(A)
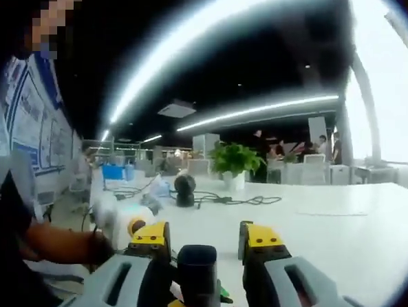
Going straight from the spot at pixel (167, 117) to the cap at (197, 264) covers 4.88 m.
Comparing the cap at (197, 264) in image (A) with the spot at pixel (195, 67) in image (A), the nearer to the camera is the cap at (197, 264) in image (A).
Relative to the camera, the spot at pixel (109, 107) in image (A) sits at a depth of 3.43 m.
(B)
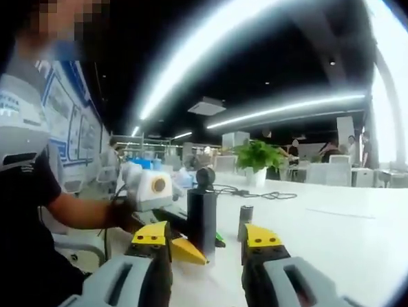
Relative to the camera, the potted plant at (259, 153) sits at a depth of 0.88 m.
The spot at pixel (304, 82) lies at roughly 2.39 m from the camera.
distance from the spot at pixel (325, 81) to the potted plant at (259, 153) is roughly 3.06 m
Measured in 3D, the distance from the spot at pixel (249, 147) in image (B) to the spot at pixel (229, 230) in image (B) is 0.69 m.
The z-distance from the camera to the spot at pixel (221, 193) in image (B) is 0.74 m.
